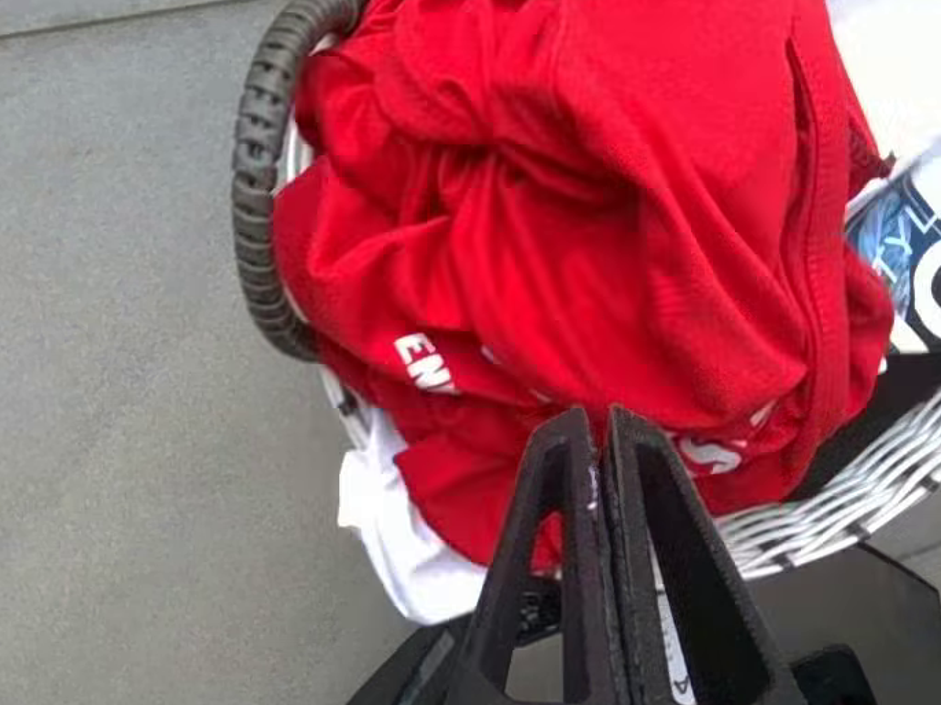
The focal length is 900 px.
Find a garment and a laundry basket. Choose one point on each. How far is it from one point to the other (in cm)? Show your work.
Garment: pixel (561, 217), depth ~ 26.0 cm
Laundry basket: pixel (780, 536), depth ~ 43.6 cm
Difference in the image plane ~ 15.7 cm
Depth difference = 43.6 - 26.0 = 17.6 cm
Total distance = sqrt(difference in the image plane**2 + depth difference**2) = sqrt(15.7**2 + 17.6**2) = 23.6 cm
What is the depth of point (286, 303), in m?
0.277
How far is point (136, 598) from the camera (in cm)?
66.7
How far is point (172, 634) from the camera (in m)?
0.685
